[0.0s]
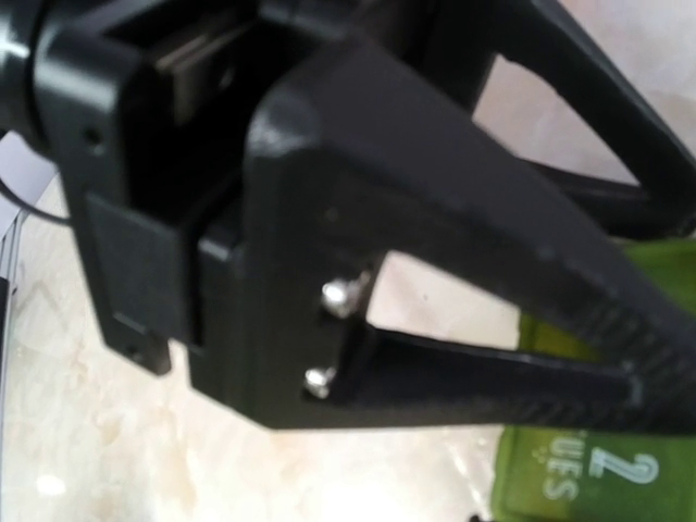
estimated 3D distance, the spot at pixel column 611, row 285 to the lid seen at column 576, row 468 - 4.7 centimetres
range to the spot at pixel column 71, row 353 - 32.0 centimetres
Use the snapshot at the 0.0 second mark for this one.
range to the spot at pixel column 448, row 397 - 8.4 centimetres
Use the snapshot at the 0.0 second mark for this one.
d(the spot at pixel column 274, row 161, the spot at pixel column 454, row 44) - 7.4 centimetres
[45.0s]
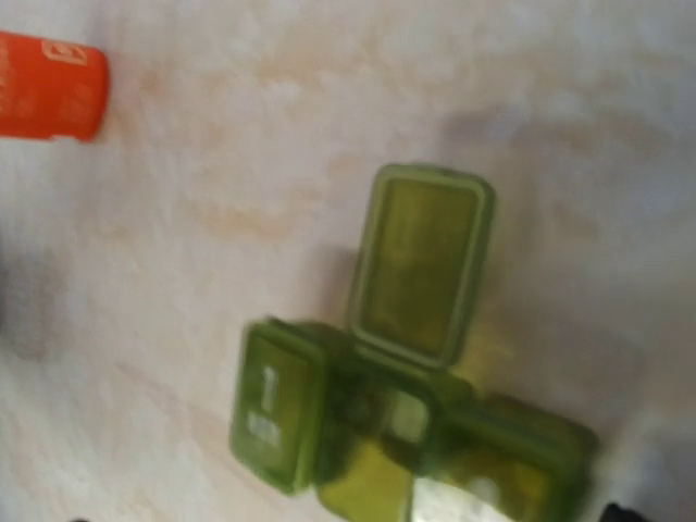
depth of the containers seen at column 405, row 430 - 11.2 centimetres
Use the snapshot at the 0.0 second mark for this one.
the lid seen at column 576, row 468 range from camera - 9.1 centimetres
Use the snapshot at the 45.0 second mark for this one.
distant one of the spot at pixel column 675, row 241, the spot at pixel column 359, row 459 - the spot at pixel column 359, row 459
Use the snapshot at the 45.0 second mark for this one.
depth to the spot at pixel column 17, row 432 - 40.4 centimetres
